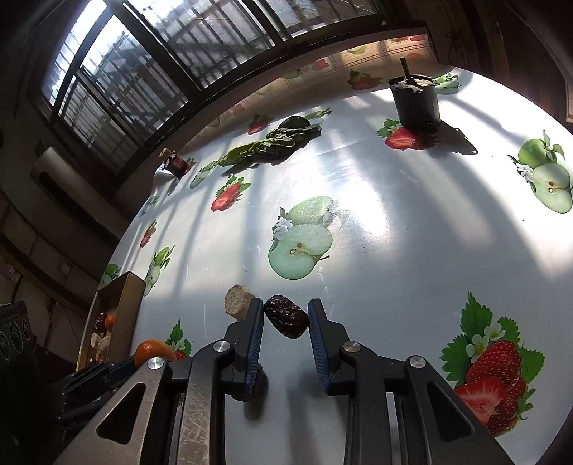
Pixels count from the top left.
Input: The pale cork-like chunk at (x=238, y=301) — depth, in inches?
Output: Close to 6.2 inches.
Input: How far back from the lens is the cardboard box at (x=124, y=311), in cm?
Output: About 24.6 centimeters from the camera.
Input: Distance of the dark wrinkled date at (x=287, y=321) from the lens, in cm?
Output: It's about 10.7 centimeters away.
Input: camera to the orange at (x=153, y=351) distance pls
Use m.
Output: 0.134 meters from the camera.
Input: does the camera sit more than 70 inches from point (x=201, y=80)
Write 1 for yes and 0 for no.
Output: 0
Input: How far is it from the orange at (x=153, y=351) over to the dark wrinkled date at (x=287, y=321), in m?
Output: About 0.114 meters.
